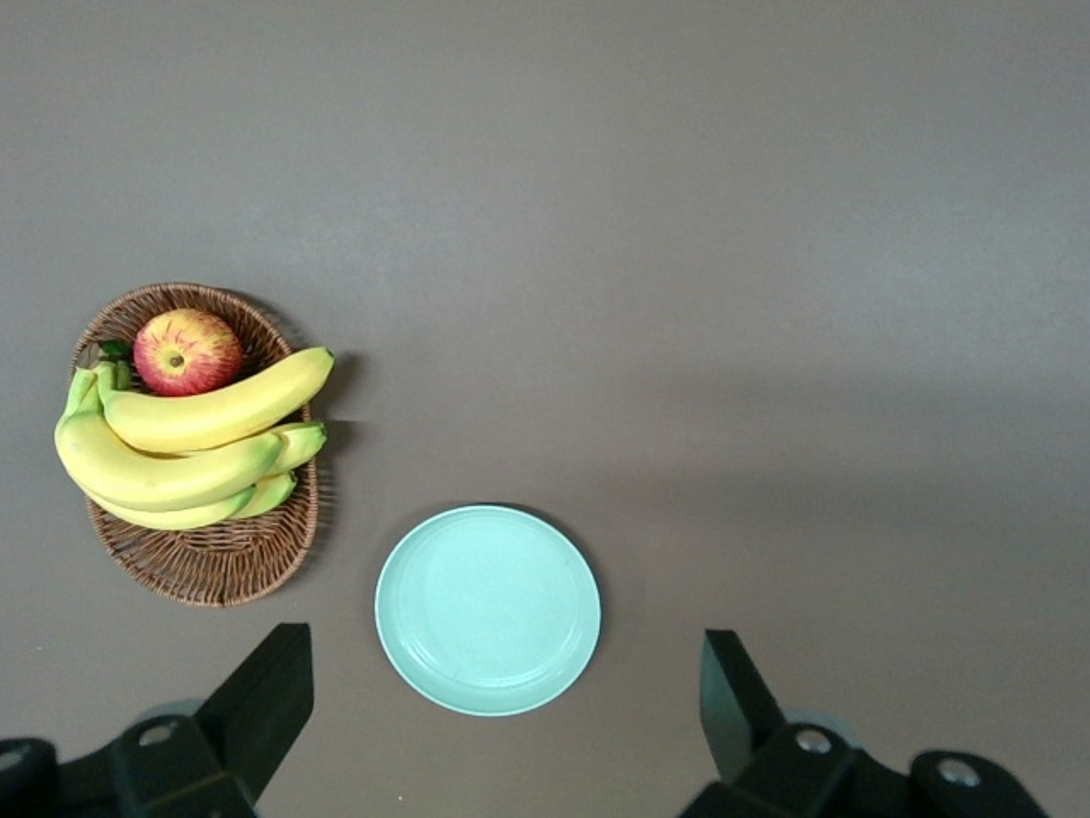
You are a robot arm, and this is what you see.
In reality, the mint-green plate is 200 mm wide.
